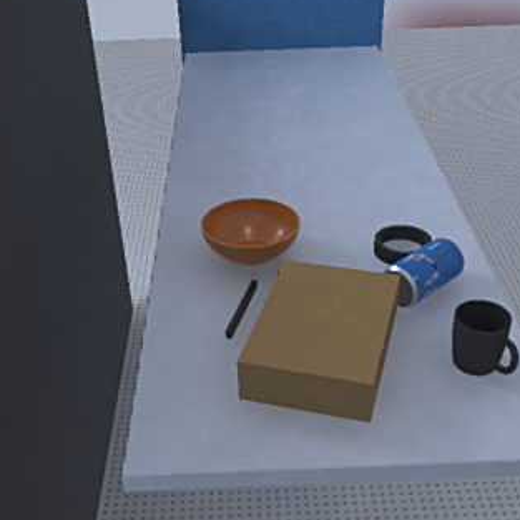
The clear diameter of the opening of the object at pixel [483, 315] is 6.9 cm.
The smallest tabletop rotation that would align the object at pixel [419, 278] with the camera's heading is 48 deg.
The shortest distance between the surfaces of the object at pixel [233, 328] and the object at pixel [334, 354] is 4.7 cm.
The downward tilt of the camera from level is 33 deg.
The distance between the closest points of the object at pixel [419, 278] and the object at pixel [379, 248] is 1.2 cm.
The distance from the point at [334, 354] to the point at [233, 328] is 18.8 cm.
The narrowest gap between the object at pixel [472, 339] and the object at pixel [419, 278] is 8.9 cm.
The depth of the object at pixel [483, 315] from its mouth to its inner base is 7.0 cm.
